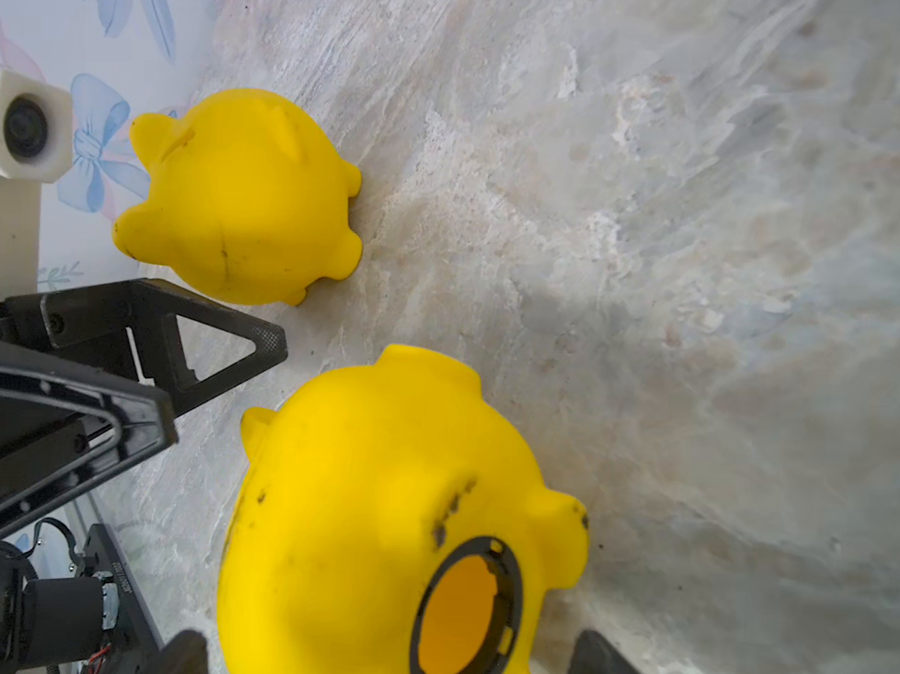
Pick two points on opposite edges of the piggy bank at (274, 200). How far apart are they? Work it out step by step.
Actual size ≈ 10.0 cm
Edges: (151, 180), (347, 213)
Apparent size = √((347 - 151)² + (213 - 180)²) = 199 px
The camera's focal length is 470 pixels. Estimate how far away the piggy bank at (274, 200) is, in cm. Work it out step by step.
Distance from the camera = focal length × actual size / apparent size = 470 × 10.0 / 199 = 23.6 cm
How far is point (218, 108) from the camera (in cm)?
22.5
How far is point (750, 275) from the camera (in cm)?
14.7
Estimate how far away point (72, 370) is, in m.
0.128
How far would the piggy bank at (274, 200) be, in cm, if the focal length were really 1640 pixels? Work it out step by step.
Distance from the camera = focal length × actual size / apparent size = 1640 × 10.0 / 199 = 82.4 cm
